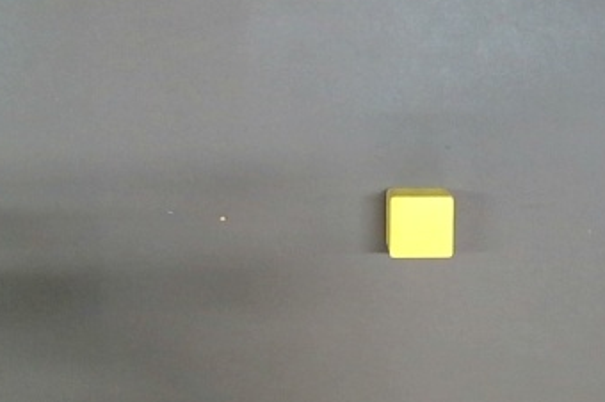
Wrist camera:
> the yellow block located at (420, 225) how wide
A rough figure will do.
5 centimeters wide.
